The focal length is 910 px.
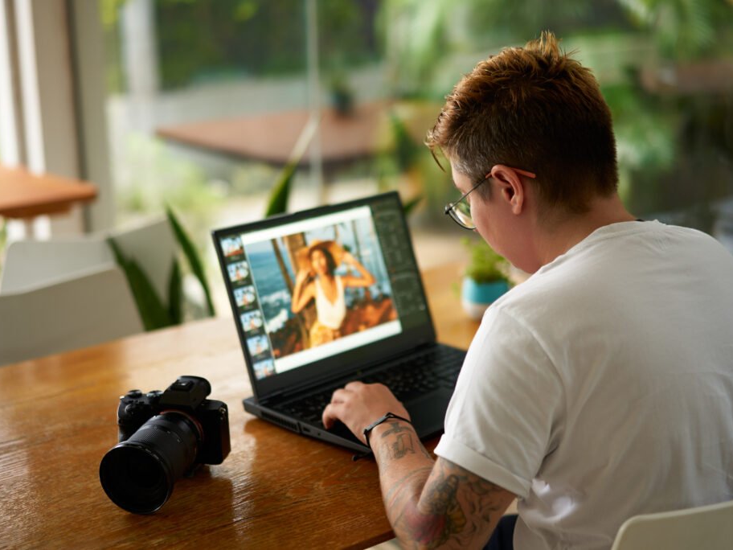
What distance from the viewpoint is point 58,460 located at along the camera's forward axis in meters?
1.43

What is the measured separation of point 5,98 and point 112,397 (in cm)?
246

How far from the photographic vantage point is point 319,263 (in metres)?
1.72

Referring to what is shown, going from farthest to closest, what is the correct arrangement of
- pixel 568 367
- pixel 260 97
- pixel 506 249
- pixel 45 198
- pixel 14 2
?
pixel 260 97 → pixel 14 2 → pixel 45 198 → pixel 506 249 → pixel 568 367

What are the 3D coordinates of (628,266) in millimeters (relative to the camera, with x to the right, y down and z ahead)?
(331, -11, 1141)

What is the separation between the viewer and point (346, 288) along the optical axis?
1.76m

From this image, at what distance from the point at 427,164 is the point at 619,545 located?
139 inches

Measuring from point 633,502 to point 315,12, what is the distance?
12.0 ft

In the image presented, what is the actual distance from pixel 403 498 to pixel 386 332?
0.66 meters

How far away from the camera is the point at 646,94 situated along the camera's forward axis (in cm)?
344

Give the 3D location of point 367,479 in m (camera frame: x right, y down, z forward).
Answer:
(0.00, 0.30, 1.35)

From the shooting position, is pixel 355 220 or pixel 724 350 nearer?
pixel 724 350

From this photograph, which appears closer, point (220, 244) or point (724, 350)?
point (724, 350)

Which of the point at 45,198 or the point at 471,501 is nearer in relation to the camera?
the point at 471,501

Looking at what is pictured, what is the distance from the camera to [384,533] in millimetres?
1198

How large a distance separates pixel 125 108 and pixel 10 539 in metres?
3.02

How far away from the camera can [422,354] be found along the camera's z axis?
6.01 feet

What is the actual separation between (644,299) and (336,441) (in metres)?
0.56

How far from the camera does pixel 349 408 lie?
143 cm

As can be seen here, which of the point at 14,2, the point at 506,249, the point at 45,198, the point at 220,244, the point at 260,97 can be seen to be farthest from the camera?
the point at 260,97

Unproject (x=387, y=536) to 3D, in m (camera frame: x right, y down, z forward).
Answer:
(0.03, 0.35, 1.20)

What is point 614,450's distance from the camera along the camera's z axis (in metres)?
1.09

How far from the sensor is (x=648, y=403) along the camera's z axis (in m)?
1.08
